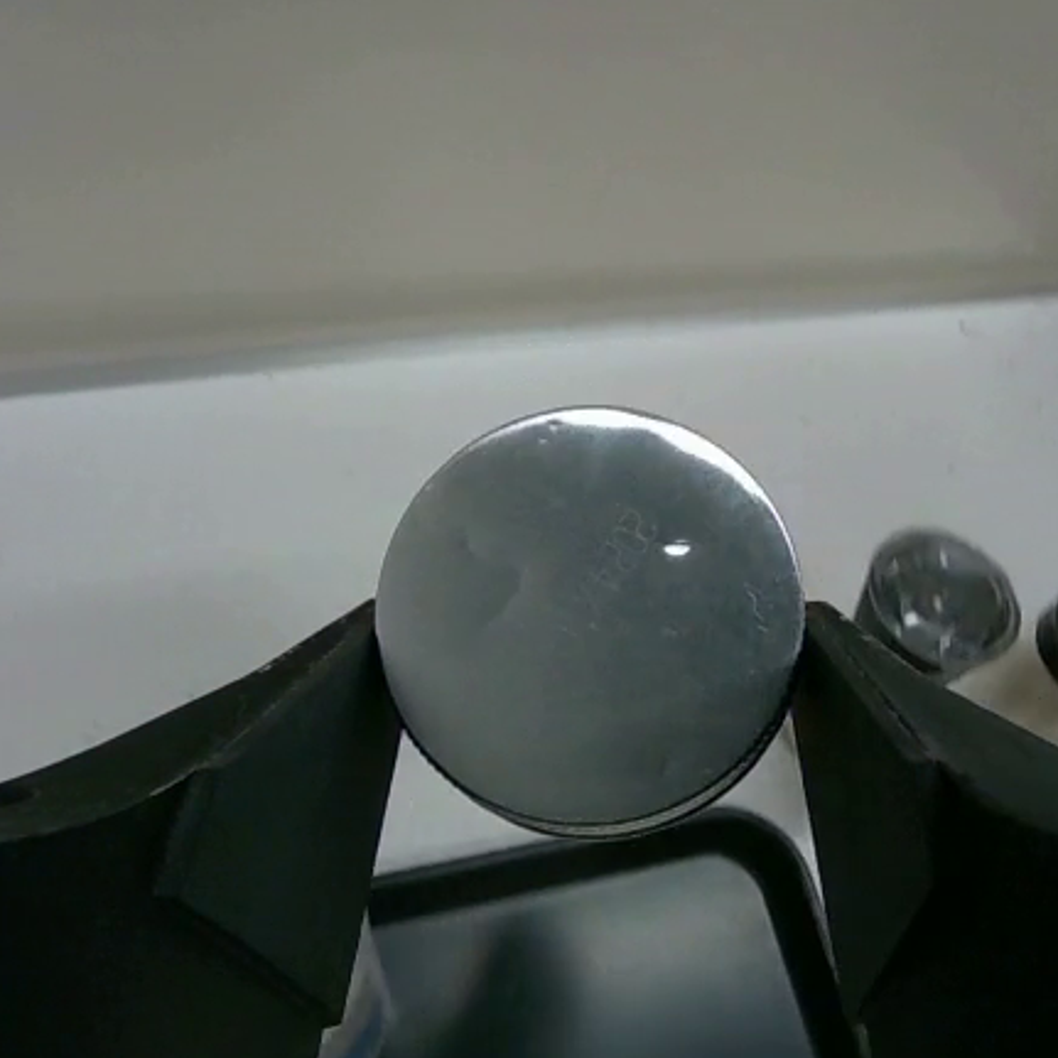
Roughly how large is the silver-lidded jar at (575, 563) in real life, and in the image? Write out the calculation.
Actual span ≈ 5.8 cm
Endpoints: (531, 415), (653, 825)
Apparent span = √((653 - 531)² + (825 - 415)²) = 428 px
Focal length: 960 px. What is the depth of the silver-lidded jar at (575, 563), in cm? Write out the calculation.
Distance = focal length × actual span / apparent span = 960 × 5.8 / 428 = 13.0 cm
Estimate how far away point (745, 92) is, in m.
0.530
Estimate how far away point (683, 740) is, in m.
0.123
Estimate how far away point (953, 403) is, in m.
0.625
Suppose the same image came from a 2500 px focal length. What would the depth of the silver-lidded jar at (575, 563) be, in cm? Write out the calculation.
Distance = focal length × actual span / apparent span = 2500 × 5.8 / 428 = 33.9 cm
